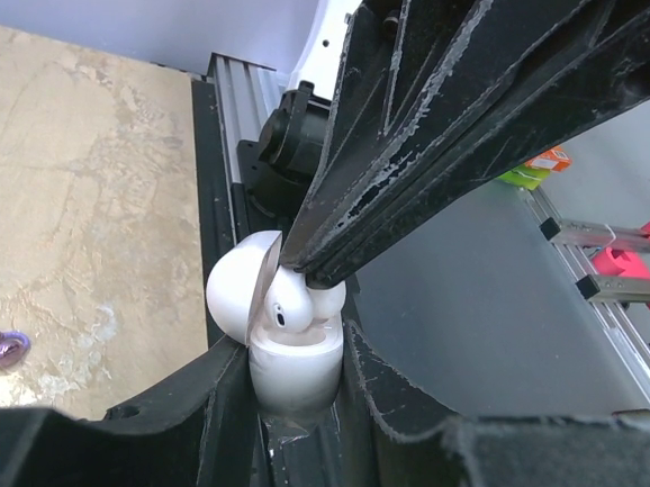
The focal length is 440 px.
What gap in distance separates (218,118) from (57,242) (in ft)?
0.929

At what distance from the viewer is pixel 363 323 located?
1.454 ft

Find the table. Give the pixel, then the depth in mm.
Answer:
(80, 182), 417 mm

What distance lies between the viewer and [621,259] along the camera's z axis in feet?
2.555

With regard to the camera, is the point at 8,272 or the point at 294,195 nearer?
the point at 8,272

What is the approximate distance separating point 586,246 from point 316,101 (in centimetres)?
59.3

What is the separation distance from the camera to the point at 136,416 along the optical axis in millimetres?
66

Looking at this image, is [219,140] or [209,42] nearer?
[219,140]

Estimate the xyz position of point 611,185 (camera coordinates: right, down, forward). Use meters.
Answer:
(1.373, -0.281, 2.094)

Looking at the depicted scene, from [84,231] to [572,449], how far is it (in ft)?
1.391

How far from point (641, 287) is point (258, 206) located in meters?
0.620

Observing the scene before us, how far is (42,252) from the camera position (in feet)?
1.173

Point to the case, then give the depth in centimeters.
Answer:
[294,380], 10.2 centimeters

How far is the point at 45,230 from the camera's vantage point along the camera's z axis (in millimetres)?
371

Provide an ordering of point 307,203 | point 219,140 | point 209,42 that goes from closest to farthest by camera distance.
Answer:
point 307,203, point 219,140, point 209,42

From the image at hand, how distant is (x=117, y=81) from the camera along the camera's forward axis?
20.93 inches

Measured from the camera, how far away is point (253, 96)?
2.061 feet

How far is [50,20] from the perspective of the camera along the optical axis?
0.557 metres

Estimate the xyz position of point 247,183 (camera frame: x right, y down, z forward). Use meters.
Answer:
(-0.086, -0.067, 0.493)
